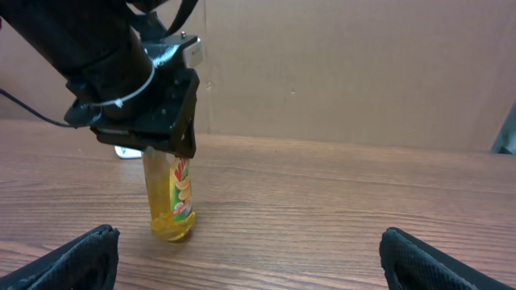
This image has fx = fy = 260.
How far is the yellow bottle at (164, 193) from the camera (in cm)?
27.9
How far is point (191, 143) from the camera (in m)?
0.282
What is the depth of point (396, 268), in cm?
8.5
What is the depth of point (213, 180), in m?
0.464
